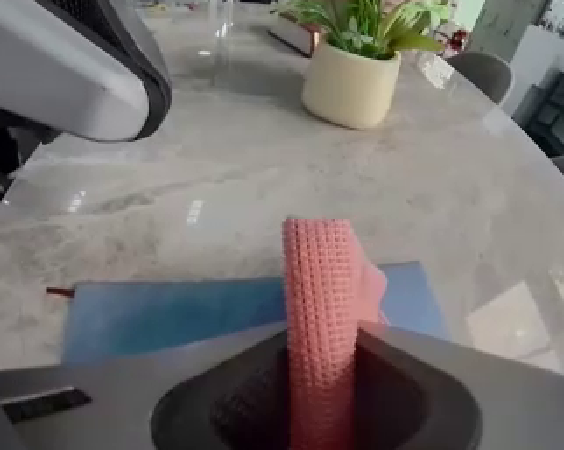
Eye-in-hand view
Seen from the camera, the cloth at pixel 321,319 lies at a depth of 8 cm.
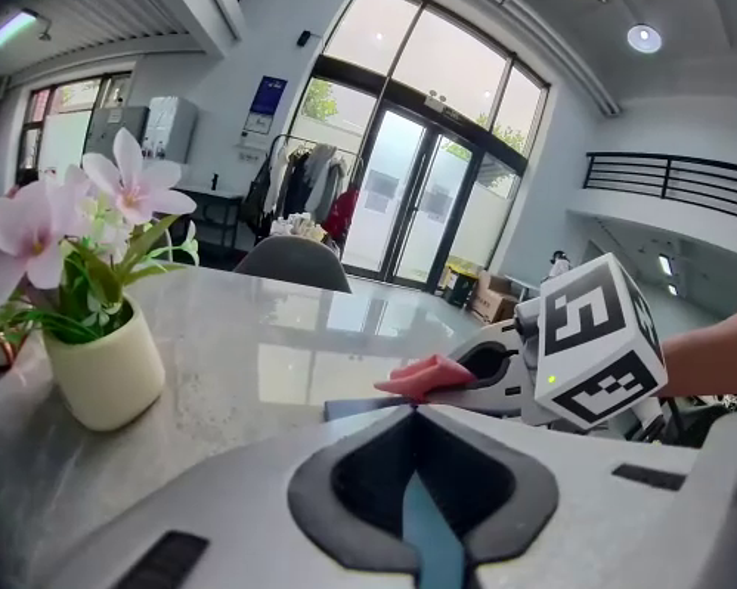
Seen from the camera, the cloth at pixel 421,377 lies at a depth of 19 cm.
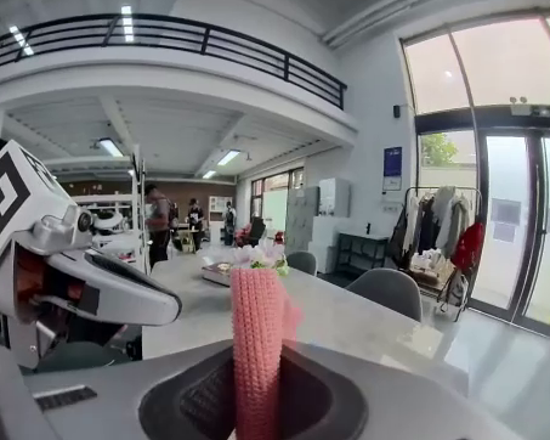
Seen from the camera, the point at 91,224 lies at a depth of 153 cm.
